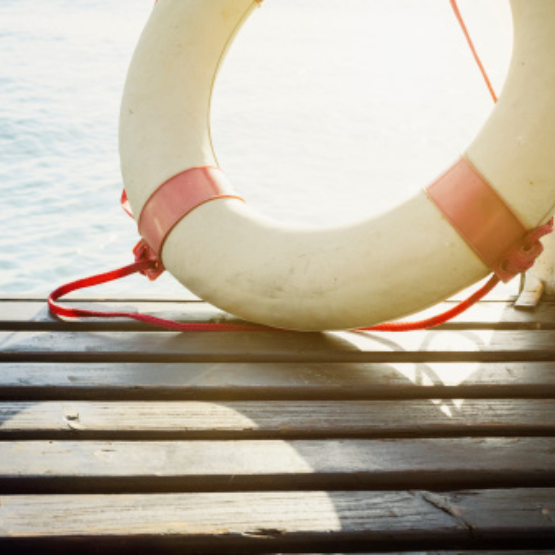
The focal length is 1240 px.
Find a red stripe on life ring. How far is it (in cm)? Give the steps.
Position in the image: (478, 215)
Edges: (447, 171), (514, 276)
Apparent size = √((514 − 447)² + (276 − 171)²) = 125 px
Real size ≈ 16.2 cm
Depth = focal length × real size ÷ apparent size = 1240 × 16.2 ÷ 125 = 160.7 cm
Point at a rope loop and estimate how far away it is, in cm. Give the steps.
Position in the image: (527, 250)
Edges: (508, 271), (552, 219)
Apparent size = √((552 − 508)² + (271 − 219)²) = 68 px
Real size ≈ 9.0 cm
Depth = focal length × real size ÷ apparent size = 1240 × 9.0 ÷ 68 = 164.1 cm
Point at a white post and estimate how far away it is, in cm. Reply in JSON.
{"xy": [545, 266], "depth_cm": 191.2}
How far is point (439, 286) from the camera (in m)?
1.625
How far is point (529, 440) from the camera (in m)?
1.515
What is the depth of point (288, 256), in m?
1.686
